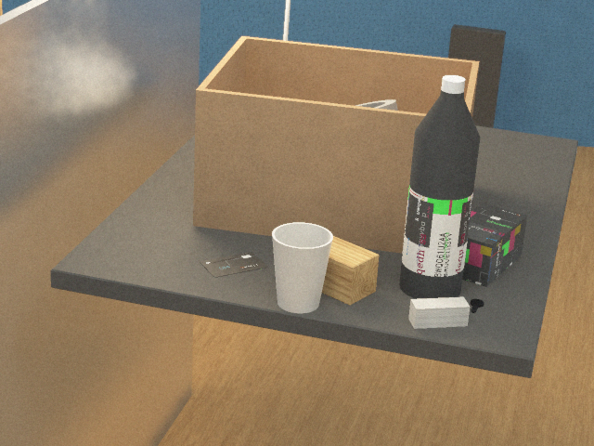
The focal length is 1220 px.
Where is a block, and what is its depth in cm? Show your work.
Position in the image: (439, 312)
Opposite edges: (409, 314), (468, 311)
Size in pixels = sqrt((468 - 409)^2 + (314 - 311)^2) = 59 px
Real size ≈ 8.0 cm
Depth = focal length * real size / size in pixels = 1220 * 8.0 / 59 = 165.4 cm
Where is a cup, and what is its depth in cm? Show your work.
Position in the image: (301, 265)
Opposite edges: (302, 223), (302, 312)
Size in pixels = 312 - 223 = 89 px
Real size ≈ 12.2 cm
Depth = focal length * real size / size in pixels = 1220 * 12.2 / 89 = 167.2 cm
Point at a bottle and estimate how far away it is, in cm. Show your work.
Position in the image: (440, 196)
Opposite edges: (430, 297), (453, 75)
Size in pixels = sqrt((453 - 430)^2 + (297 - 75)^2) = 223 px
Real size ≈ 31.1 cm
Depth = focal length * real size / size in pixels = 1220 * 31.1 / 223 = 170.1 cm
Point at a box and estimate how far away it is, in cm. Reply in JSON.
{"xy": [492, 242], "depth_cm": 172.4}
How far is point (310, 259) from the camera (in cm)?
160.3
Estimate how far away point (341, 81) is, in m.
2.047
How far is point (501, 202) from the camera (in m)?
2.033
